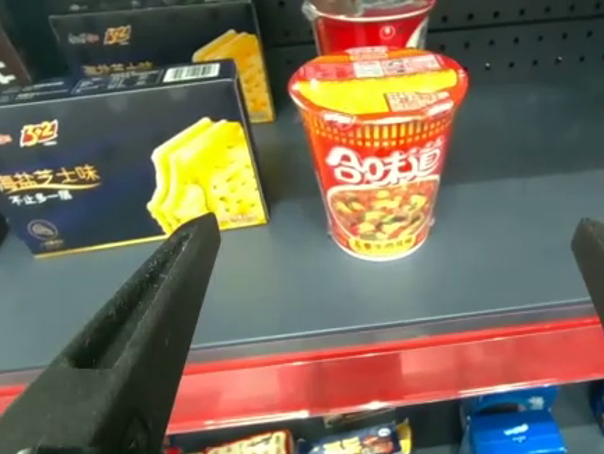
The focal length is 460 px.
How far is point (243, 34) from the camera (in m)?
0.37
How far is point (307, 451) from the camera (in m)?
0.48
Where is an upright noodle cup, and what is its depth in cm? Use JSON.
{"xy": [381, 154], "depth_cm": 22.9}
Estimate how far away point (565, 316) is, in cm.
26.7
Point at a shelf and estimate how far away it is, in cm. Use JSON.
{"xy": [514, 285], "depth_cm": 27.9}
